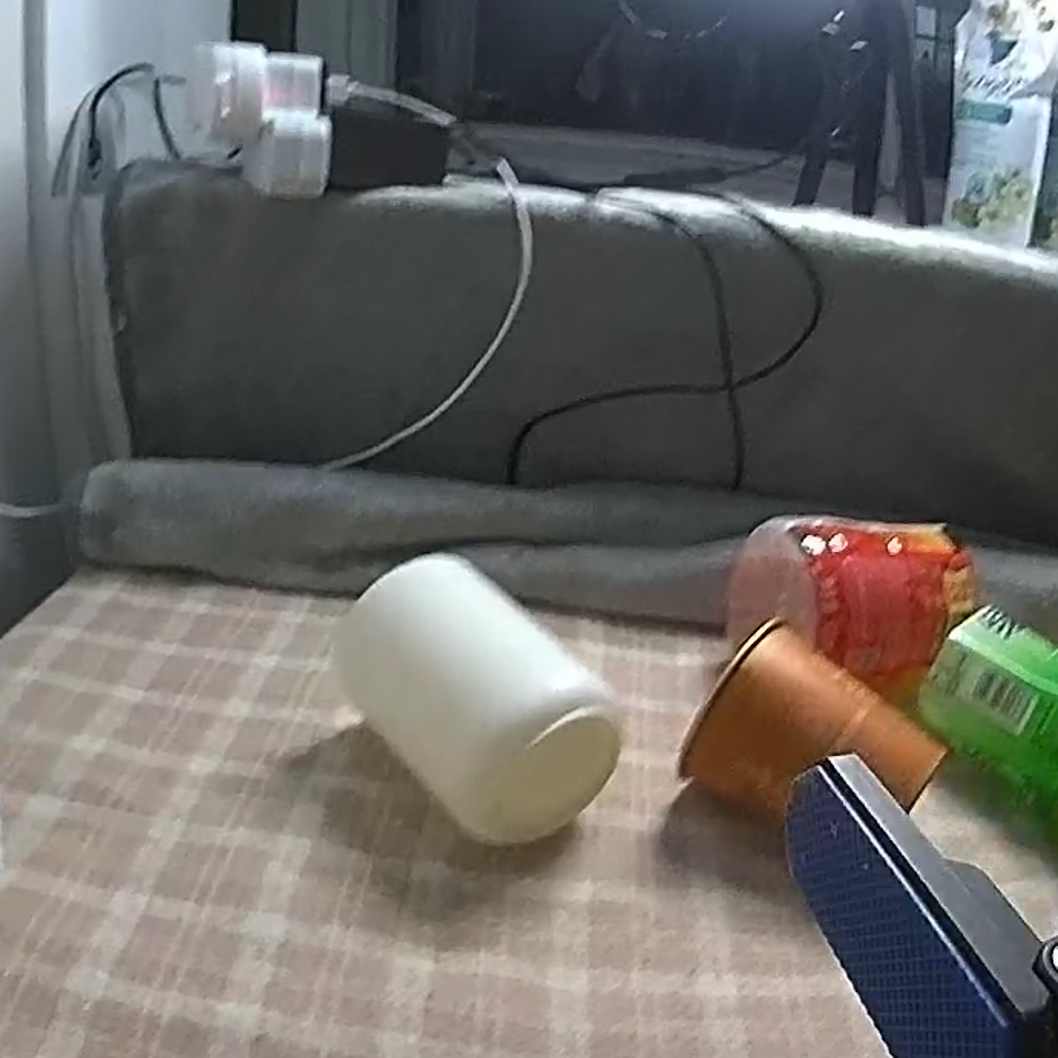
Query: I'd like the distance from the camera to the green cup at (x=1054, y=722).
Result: 289 mm
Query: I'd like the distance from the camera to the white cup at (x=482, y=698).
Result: 298 mm
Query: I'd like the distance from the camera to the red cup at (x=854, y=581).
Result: 345 mm
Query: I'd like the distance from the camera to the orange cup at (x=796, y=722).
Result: 296 mm
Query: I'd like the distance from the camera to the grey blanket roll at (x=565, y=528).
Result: 462 mm
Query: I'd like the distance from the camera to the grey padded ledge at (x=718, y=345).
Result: 444 mm
